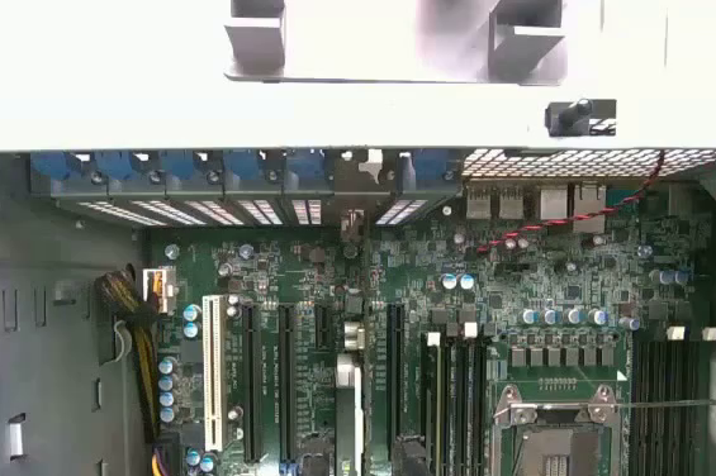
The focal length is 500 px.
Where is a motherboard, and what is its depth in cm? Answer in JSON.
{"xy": [484, 348], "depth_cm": 27.6}
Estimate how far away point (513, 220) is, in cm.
27.3
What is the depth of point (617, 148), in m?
0.134
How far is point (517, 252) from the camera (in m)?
0.279
